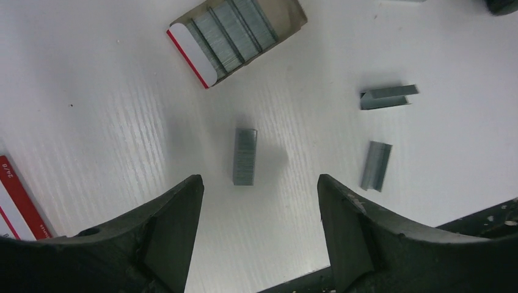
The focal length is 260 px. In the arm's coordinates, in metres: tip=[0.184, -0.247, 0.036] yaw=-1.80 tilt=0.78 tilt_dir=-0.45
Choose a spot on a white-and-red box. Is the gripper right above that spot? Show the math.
White-and-red box: pixel (22, 225)
Spot straight below the gripper: (252, 171)
Error right in the image ≈ -0.128 m
Error up in the image ≈ -0.022 m
Image right, in the arm's axes = (cos(yaw), sin(yaw)) = (cos(-1.80), sin(-1.80)) = (-0.227, -0.974)
Image up, in the arm's axes = (-sin(yaw), cos(yaw)) = (0.974, -0.227)
Move = error right × image right + error up × image up = -0.128 × (-0.227, -0.974) + (-0.022) × (0.974, -0.227) = (0.008, 0.130) m
New position = tip + move = (0.184, -0.247) + (0.008, 0.130) = (0.192, -0.117) m
Length of the move = √(0.008² + 0.130²) = 0.130 m
Lined up (within 0.02 m)? 0.130 ≥ 0.02, so no
